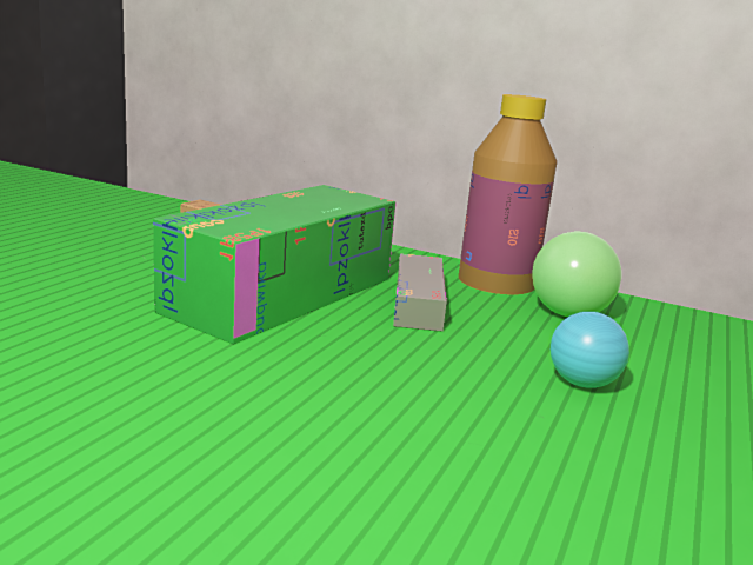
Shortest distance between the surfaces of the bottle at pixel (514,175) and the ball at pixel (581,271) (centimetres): 1.4 cm
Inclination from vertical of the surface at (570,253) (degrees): 42°
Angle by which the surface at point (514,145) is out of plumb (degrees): 31°
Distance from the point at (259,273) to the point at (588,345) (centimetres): 17.8 cm
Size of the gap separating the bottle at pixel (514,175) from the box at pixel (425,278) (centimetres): 2.1 cm
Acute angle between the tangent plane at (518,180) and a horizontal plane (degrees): 89°
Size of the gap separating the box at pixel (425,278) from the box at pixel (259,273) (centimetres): 0.6 cm
